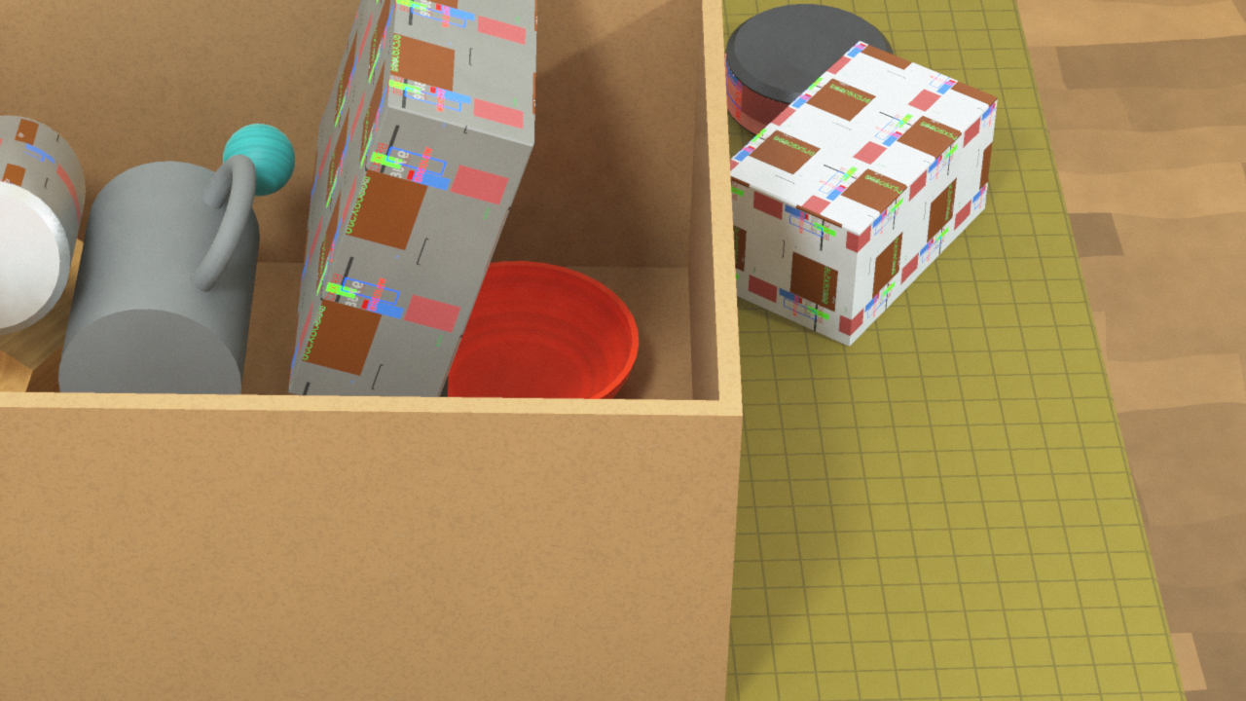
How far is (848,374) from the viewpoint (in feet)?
5.455

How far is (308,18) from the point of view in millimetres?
1616

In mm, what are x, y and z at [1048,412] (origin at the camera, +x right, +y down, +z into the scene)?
(197, 29, 1646)

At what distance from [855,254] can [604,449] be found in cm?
28.3

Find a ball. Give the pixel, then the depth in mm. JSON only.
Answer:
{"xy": [264, 155], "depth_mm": 1546}

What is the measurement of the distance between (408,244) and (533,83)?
83mm

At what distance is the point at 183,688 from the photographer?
148.2cm

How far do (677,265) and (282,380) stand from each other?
20.2 centimetres

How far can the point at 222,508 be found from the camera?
1.415 metres

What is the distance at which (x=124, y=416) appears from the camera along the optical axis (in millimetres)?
1382

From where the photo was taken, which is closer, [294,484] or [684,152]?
[294,484]

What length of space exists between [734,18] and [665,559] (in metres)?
0.511

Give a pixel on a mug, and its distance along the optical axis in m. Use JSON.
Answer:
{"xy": [164, 282], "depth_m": 1.478}

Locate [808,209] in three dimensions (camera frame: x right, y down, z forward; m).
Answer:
(0.085, -0.065, 1.643)

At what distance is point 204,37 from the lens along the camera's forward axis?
63.87 inches

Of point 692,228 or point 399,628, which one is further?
point 692,228

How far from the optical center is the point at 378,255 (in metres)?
1.423

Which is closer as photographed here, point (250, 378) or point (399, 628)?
point (399, 628)

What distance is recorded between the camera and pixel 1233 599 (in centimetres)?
242.8
